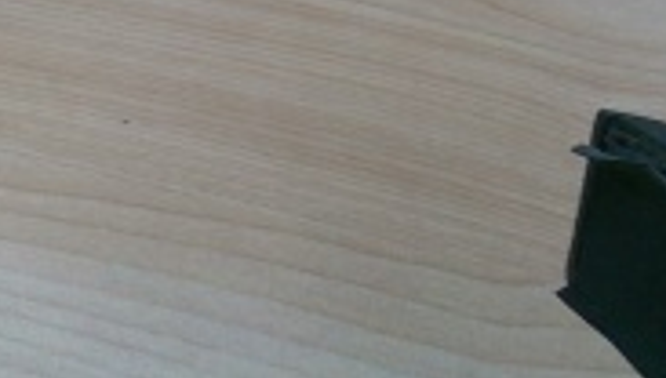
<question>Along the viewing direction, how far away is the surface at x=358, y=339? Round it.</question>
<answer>18 centimeters.</answer>
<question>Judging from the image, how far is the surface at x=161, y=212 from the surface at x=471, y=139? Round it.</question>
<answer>8 centimeters.</answer>
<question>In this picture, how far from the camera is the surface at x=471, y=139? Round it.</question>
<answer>21 centimeters.</answer>
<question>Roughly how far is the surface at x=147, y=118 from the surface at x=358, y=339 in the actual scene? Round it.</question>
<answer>8 centimeters.</answer>
